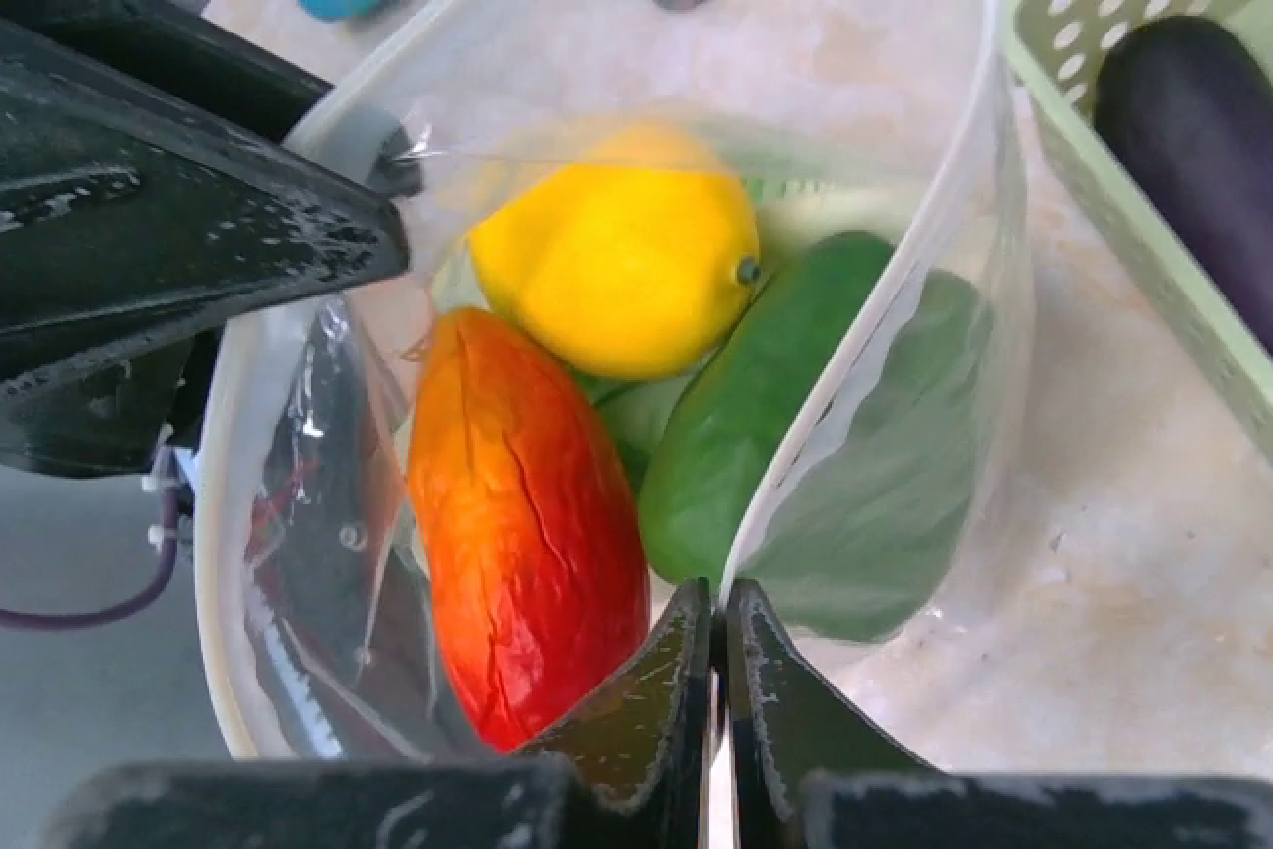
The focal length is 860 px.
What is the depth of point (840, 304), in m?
0.199
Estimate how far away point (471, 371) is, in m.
0.197
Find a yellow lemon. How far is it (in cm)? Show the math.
Position in the image: (615, 255)
Edge pixels: (527, 330), (743, 190)
Span in the image = sqrt((743 - 527)**2 + (330 - 190)**2) = 257 px
Actual span ~ 6.2 cm
Depth = focal length * actual span / span in the image = 860 * 6.2 / 257 = 20.7 cm
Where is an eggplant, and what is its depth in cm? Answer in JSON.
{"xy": [1197, 129], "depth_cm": 24.0}
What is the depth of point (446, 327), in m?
0.206
